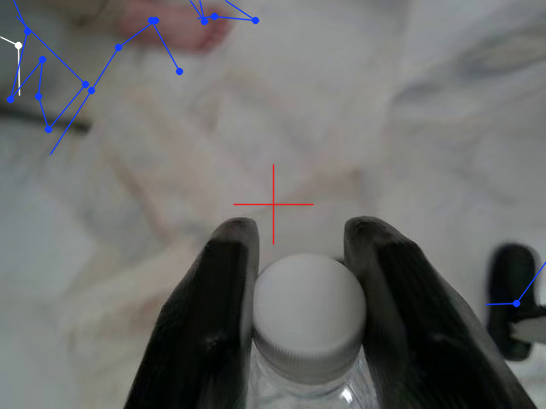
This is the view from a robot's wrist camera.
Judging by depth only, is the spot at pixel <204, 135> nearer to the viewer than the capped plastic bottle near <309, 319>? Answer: no
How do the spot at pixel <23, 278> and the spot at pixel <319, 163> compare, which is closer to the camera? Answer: the spot at pixel <319, 163>
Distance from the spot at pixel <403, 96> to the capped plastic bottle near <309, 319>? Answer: about 66.9 centimeters
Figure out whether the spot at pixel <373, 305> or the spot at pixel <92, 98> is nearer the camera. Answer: the spot at pixel <373, 305>
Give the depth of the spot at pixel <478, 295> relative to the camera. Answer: about 58.7 centimeters
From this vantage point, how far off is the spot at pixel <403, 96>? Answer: about 65.9 centimeters
